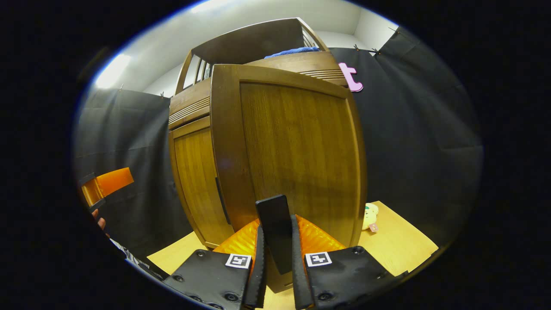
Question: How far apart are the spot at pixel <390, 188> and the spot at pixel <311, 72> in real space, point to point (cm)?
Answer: The segment joining the spot at pixel <390, 188> and the spot at pixel <311, 72> has a length of 95.8 cm.

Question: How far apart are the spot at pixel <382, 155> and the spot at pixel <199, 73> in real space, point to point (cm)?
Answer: The segment joining the spot at pixel <382, 155> and the spot at pixel <199, 73> has a length of 126.1 cm.

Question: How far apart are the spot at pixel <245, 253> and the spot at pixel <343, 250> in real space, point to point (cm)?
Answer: The segment joining the spot at pixel <245, 253> and the spot at pixel <343, 250> has a length of 6.6 cm.

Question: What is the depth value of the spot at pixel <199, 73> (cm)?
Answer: The spot at pixel <199, 73> has a depth from the camera of 55.7 cm.

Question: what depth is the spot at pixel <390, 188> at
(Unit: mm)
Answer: From the viewpoint of this photo, the spot at pixel <390, 188> is 699 mm away.

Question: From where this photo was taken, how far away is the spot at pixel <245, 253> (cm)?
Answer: The spot at pixel <245, 253> appears at a camera distance of 7.3 cm.

